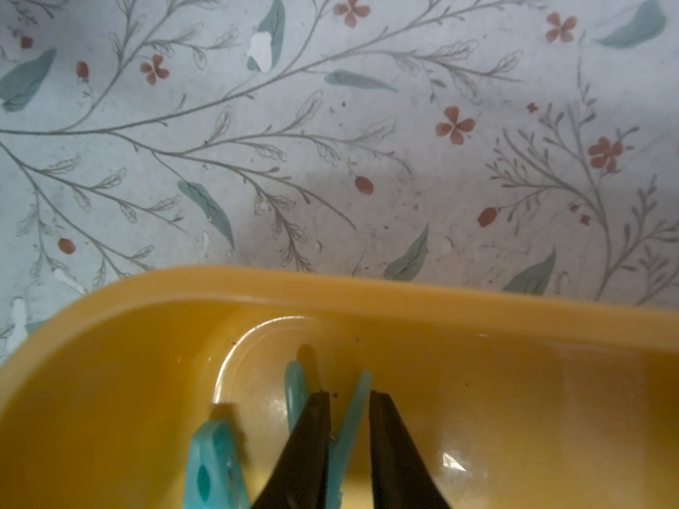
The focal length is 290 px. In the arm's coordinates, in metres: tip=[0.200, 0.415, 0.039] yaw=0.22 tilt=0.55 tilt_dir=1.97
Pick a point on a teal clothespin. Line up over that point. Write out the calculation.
Teal clothespin: pixel (352, 423)
Spot straight below the gripper: (353, 396)
Gap right in the image ~ 0.000 m
Gap up in the image ~ -0.009 m
Image right, in the arm's axes = (cos(yaw), sin(yaw)) = (cos(0.22), sin(0.22)) = (0.976, 0.218)
Image up, in the arm's axes = (-sin(yaw), cos(yaw)) = (-0.218, 0.976)
Move = gap right * image right + gap up * image up = 0.000 * (0.976, 0.218) + (-0.009) * (-0.218, 0.976) = (0.002, -0.009) m
Target = tip + move = (0.200, 0.415) + (0.002, -0.009) = (0.202, 0.406) m
Distance to move = sqrt(0.002**2 + (-0.009)**2) = 0.009 m
Lined up already (within 0.02 m)? 0.009 < 0.02, so yes
